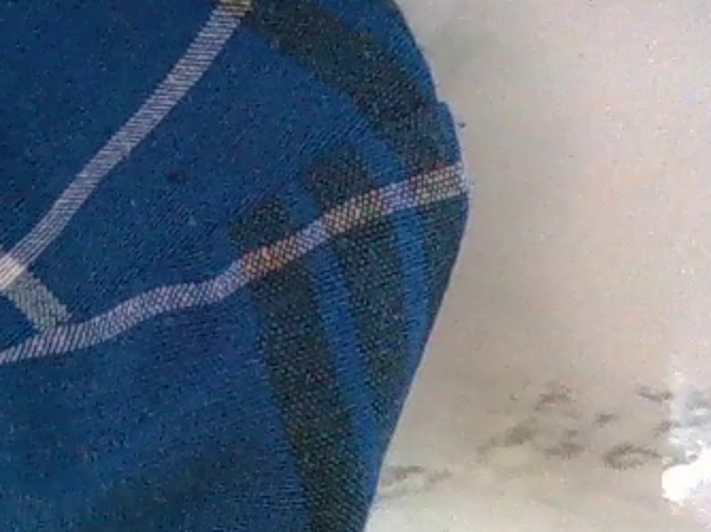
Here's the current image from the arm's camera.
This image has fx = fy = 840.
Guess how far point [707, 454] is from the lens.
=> approx. 105 mm
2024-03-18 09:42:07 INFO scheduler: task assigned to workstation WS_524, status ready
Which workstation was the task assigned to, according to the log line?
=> The task was assigned to workstation WS_524.
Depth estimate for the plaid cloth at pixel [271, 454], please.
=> approx. 106 mm
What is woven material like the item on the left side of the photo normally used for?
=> Woven fabric is normally used for making things such as clothing, towels or household linens.
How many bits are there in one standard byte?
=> Eight bits
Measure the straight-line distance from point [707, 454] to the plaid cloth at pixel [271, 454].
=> approx. 55 mm
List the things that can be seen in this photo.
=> A striped piece of fabric and a pale surface with dark marks are in view.
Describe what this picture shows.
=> A blue cloth with pale and dark stripes lies on a whitish surface that has some dark smudgy marks and a bright spot at the lower right.
